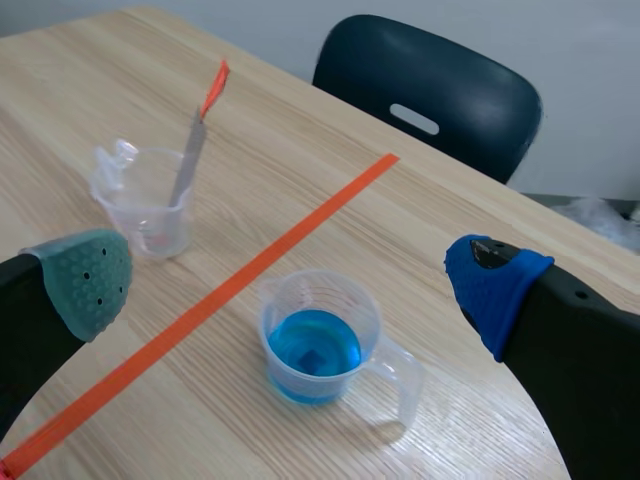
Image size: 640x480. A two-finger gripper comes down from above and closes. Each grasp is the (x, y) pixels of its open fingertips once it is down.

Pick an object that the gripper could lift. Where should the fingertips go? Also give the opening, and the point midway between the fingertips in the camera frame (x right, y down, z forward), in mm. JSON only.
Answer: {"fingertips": [[159, 109], [236, 109]], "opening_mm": 65, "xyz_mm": [-111, -112, 338]}

